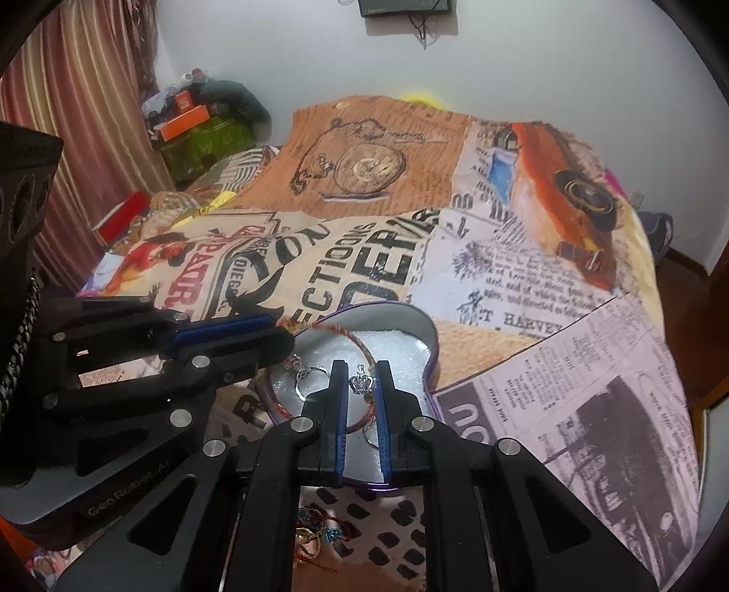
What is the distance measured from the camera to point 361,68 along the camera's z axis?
3.287ft

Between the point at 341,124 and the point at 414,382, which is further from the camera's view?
the point at 341,124

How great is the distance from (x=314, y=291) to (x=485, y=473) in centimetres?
17.1

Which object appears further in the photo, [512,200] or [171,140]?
[171,140]

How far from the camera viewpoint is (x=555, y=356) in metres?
0.149

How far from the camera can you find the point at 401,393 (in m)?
0.097

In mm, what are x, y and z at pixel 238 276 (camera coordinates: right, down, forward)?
(-115, -25, 261)

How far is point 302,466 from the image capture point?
65 millimetres

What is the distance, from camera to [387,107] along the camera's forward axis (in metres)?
0.537

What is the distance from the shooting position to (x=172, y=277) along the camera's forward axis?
0.843 feet

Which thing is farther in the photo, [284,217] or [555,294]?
[284,217]

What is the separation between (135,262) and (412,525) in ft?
1.340

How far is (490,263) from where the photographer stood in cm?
20.0

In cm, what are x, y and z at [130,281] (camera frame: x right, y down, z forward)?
(-28.3, -2.5, 27.0)

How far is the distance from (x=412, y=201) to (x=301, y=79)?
1.309 m

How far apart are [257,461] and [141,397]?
4.2 cm

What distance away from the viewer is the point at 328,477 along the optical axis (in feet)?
0.213

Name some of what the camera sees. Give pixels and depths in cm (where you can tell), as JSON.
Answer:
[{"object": "curtain", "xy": [82, 114]}, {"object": "purple heart-shaped tin", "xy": [422, 324], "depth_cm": 14.9}, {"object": "bracelet", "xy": [351, 336]}, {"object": "silver crown ring", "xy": [362, 385]}]
